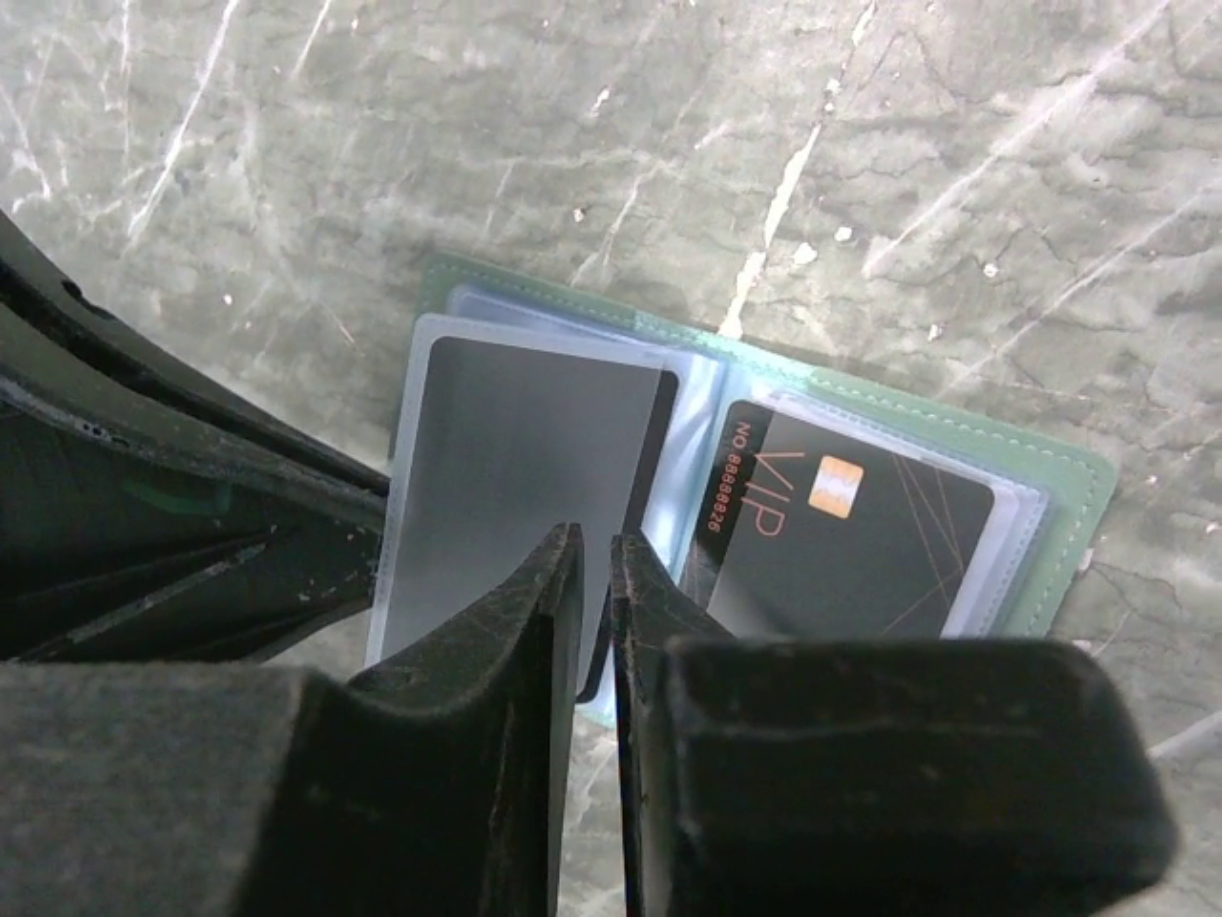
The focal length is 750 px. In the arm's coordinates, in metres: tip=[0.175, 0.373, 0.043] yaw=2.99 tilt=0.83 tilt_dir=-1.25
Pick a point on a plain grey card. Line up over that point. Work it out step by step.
Plain grey card: at (524, 425)
Spot straight below the gripper: (658, 512)
Offset right in the picture ≈ -0.020 m
Offset up in the picture ≈ 0.022 m
Picture right, in the arm's axes = (cos(yaw), sin(yaw)) = (cos(2.99), sin(2.99)) = (-0.989, 0.151)
Picture up, in the arm's axes = (-sin(yaw), cos(yaw)) = (-0.151, -0.989)
Move = offset right × picture right + offset up × picture up = -0.020 × (-0.989, 0.151) + 0.022 × (-0.151, -0.989) = (0.016, -0.025) m
Target = tip + move = (0.175, 0.373) + (0.016, -0.025) = (0.191, 0.348) m
Length of the move = √(0.016² + (-0.025)²) = 0.030 m
Already lined up (within 0.02 m)? 0.030 ≥ 0.02, so no
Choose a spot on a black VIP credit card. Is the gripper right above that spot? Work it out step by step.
Black VIP credit card: at (833, 535)
Spot straight below the gripper: (658, 512)
Offset right in the picture ≈ 0.039 m
Offset up in the picture ≈ 0.001 m
Picture right, in the arm's axes = (cos(yaw), sin(yaw)) = (cos(2.99), sin(2.99)) = (-0.989, 0.151)
Picture up, in the arm's axes = (-sin(yaw), cos(yaw)) = (-0.151, -0.989)
Move = offset right × picture right + offset up × picture up = 0.039 × (-0.989, 0.151) + 0.001 × (-0.151, -0.989) = (-0.039, 0.005) m
Target = tip + move = (0.175, 0.373) + (-0.039, 0.005) = (0.136, 0.378) m
Length of the move = √((-0.039)² + 0.005²) = 0.039 m
Lined up (within 0.02 m)? 0.039 ≥ 0.02, so no
